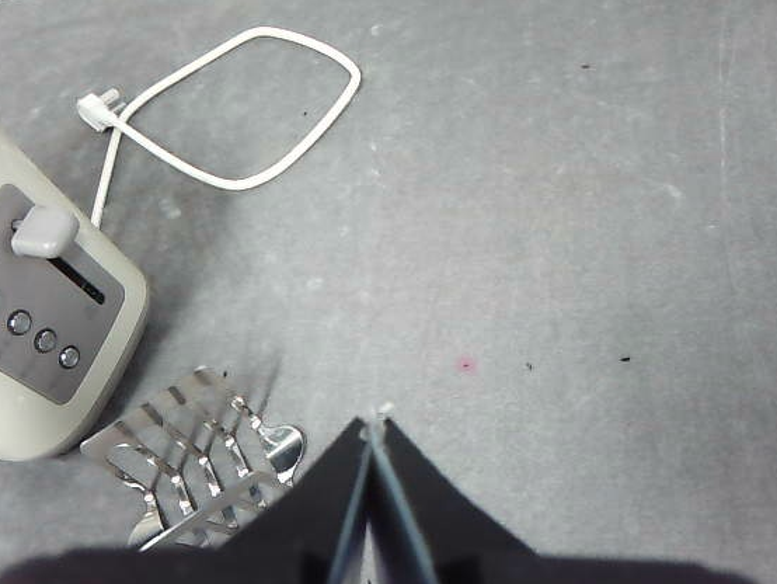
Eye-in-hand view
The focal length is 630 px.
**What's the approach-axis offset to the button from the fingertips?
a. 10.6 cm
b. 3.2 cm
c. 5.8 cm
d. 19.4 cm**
d.

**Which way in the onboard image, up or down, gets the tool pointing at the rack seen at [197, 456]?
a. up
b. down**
b.

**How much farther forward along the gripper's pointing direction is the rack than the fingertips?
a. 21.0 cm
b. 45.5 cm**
a.

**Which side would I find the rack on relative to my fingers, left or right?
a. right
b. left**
b.

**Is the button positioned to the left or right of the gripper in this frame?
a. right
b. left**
b.

